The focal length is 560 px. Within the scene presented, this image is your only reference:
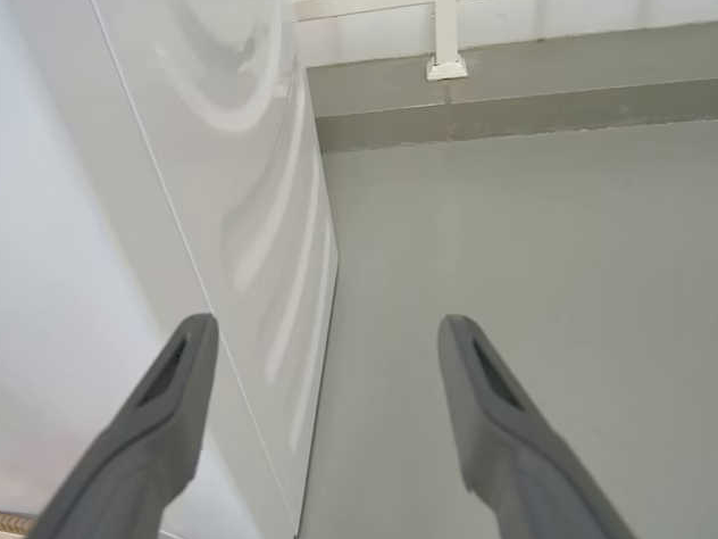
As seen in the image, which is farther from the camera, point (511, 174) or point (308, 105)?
point (511, 174)

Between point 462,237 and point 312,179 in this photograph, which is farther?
point 462,237

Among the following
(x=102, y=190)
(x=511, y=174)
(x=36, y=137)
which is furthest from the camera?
(x=511, y=174)

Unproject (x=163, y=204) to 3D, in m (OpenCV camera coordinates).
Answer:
(-0.097, -0.032, 0.269)

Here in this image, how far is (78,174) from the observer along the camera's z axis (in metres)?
0.206

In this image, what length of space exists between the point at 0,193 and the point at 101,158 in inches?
1.66

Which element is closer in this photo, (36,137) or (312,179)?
(36,137)

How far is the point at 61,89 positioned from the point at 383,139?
36.30 inches

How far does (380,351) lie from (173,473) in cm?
60.9

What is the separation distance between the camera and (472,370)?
0.304 feet

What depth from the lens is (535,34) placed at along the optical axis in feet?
4.046

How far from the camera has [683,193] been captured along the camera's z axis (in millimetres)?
863

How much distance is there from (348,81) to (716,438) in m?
0.933

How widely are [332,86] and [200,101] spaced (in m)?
0.912

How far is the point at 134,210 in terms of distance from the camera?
242 millimetres

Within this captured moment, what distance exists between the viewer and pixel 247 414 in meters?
0.373

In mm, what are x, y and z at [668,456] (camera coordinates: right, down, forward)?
(290, 177, 541)

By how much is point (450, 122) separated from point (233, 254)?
78.2 centimetres

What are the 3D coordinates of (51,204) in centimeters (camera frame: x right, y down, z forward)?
(-12.3, -2.6, 21.3)

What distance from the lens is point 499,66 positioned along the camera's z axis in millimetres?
1148

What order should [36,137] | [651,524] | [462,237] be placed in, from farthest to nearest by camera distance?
[462,237]
[651,524]
[36,137]

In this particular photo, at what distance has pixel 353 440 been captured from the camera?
1.927 ft

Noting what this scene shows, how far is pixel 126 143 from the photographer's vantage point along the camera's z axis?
239 millimetres
